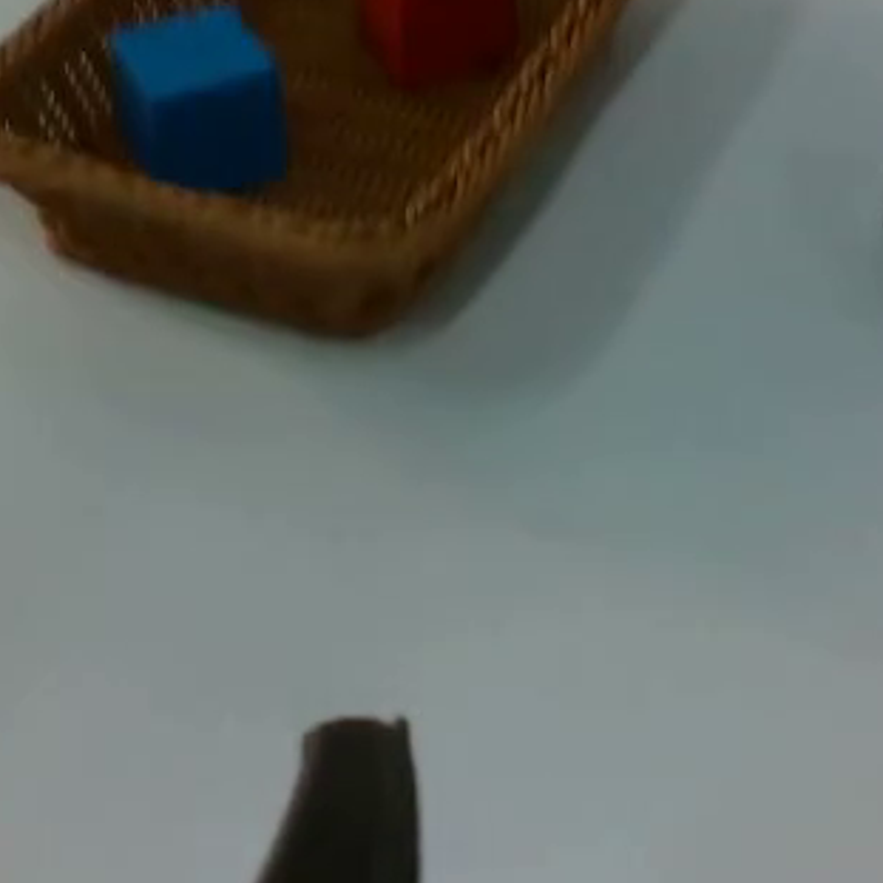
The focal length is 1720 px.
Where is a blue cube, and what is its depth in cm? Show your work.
Location: (203, 112)
Opposite edges: (119, 114), (279, 91)
Size in the image = √((279 − 119)² + (114 − 91)²) = 162 px
True size ≈ 6.0 cm
Depth = focal length × true size ÷ size in the image = 1720 × 6.0 ÷ 162 = 63.7 cm
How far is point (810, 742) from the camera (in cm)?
46.7
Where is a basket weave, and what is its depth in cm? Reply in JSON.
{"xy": [390, 180], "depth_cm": 64.1}
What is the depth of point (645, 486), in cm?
53.7
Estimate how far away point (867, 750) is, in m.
0.465
